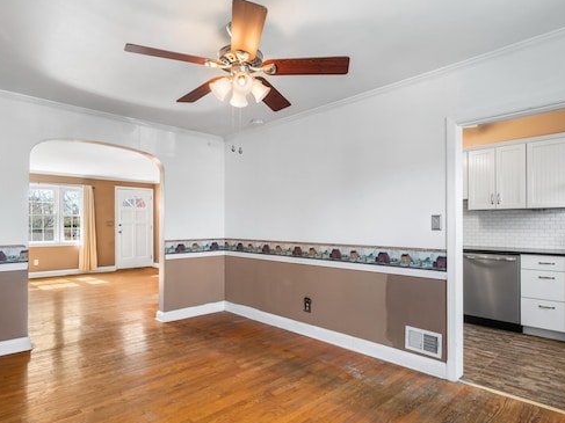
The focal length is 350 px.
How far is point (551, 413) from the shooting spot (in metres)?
2.36

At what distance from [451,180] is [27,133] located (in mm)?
3995

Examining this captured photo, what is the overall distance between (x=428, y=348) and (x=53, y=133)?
13.7ft

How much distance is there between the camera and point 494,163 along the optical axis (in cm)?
451

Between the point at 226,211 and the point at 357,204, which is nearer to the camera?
the point at 357,204

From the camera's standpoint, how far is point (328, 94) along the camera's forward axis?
3470 mm

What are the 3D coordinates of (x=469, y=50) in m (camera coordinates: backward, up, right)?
(-2.65, 1.16, 1.34)

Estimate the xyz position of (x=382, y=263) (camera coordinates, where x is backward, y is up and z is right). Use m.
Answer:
(-3.31, -0.49, 0.92)

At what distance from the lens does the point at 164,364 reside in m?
3.08

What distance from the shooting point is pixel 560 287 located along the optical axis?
375 centimetres

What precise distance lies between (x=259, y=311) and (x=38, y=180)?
6.59 metres

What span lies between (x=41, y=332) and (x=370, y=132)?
13.9 feet

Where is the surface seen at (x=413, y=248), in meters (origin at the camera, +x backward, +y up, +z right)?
(-3.10, -0.33, 1.13)

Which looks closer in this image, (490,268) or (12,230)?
(12,230)

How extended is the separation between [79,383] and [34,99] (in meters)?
2.75

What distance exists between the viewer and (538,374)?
9.68 ft

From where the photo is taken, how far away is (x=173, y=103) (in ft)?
12.1

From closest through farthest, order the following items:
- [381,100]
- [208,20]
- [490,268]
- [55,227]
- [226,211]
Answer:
1. [208,20]
2. [381,100]
3. [490,268]
4. [226,211]
5. [55,227]

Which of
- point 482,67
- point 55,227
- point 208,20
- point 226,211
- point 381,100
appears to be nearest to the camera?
point 208,20

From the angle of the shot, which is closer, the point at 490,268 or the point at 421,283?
the point at 421,283

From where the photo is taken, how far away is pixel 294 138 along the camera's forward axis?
418 cm

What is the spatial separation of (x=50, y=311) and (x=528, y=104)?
5878mm

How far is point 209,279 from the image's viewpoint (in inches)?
191
